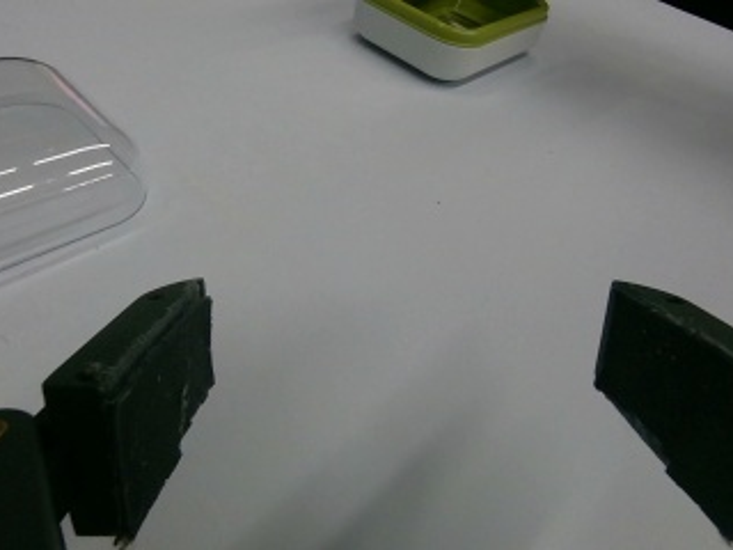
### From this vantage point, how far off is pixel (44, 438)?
About 0.063 meters from the camera.

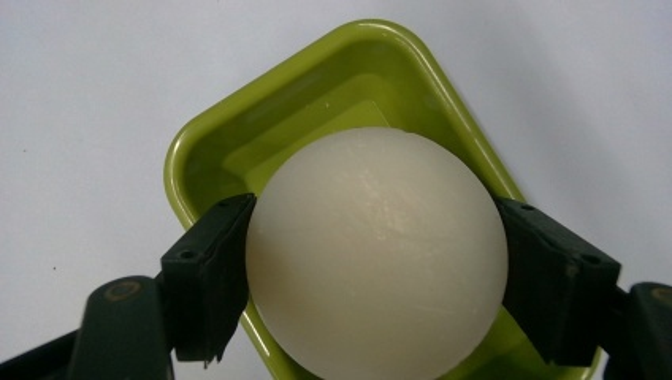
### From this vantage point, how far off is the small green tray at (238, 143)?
About 0.120 meters from the camera.

